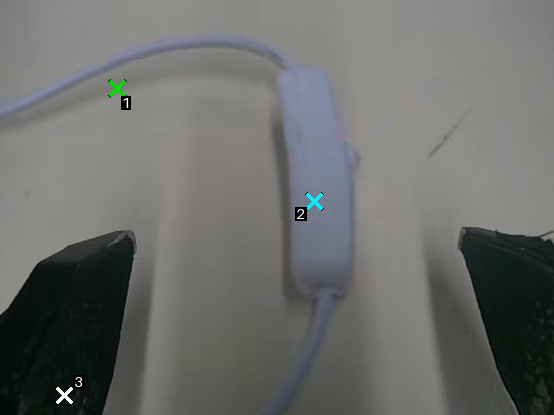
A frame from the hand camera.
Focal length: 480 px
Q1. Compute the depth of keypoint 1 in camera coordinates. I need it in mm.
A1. 156 millimeters

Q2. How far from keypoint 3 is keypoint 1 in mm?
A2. 114 millimeters

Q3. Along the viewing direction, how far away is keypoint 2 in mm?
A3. 110 millimeters

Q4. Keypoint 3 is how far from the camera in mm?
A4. 67 millimeters

